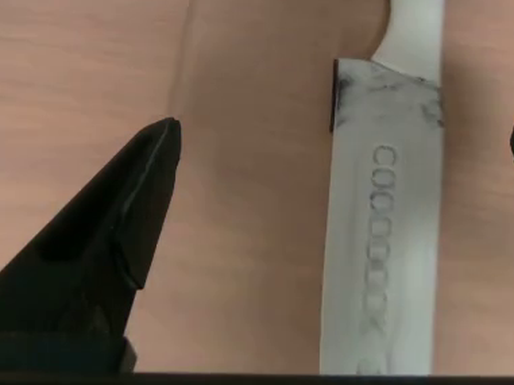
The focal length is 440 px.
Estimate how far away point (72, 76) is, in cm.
20.6
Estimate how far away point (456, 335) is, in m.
0.180
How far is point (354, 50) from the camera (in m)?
0.208
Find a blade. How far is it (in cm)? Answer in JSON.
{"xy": [343, 149], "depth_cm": 18.6}
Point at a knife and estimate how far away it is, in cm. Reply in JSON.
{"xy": [393, 210], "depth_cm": 17.9}
